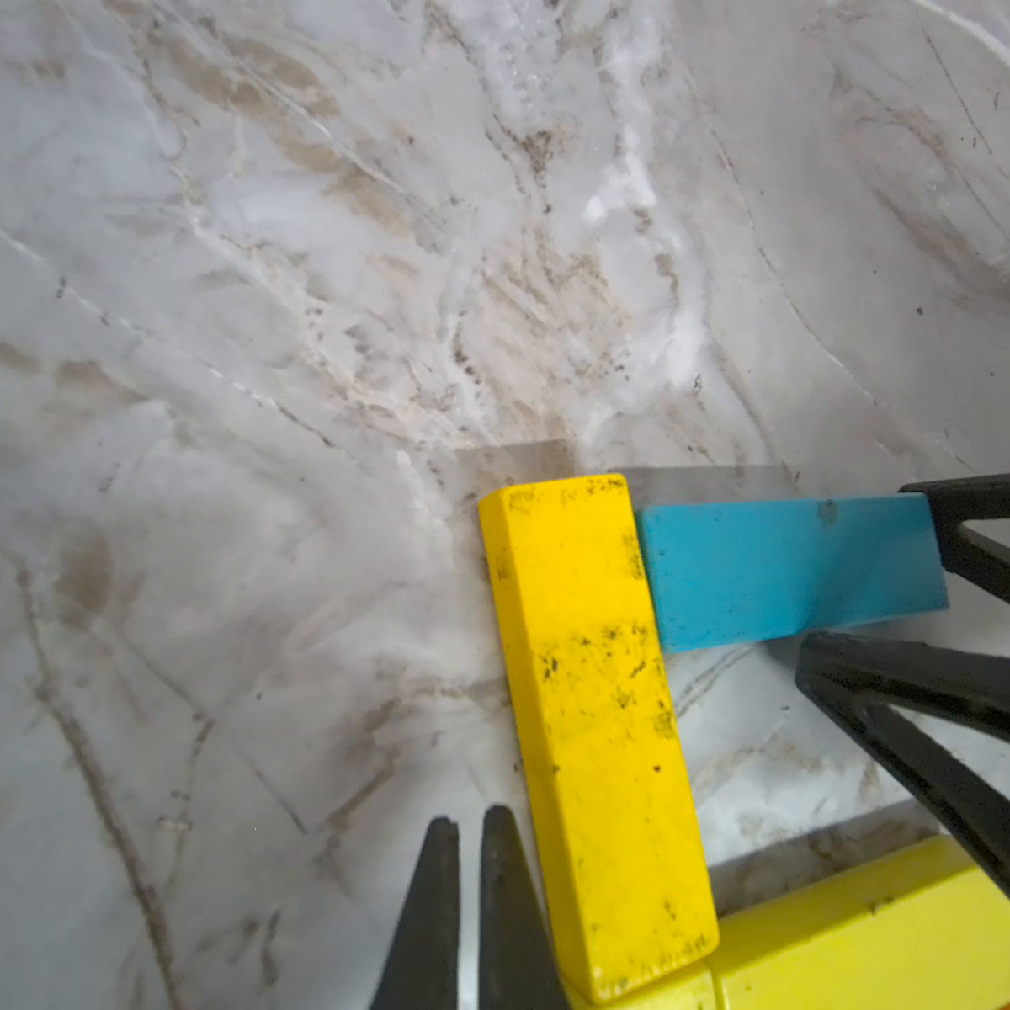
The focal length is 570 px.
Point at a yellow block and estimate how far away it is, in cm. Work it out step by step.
Pixel: (603, 755)
Opposite edges: (522, 751), (674, 723)
Size in the image = √((674 − 522)² + (751 − 723)²) = 155 px
Actual size ≈ 3.1 cm
Depth = focal length × actual size / size in the image = 570 × 3.1 / 155 = 11.4 cm
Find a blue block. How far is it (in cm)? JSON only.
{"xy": [754, 570], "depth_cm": 12.8}
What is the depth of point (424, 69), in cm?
14.0
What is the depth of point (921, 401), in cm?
17.7
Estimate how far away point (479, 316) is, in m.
0.133
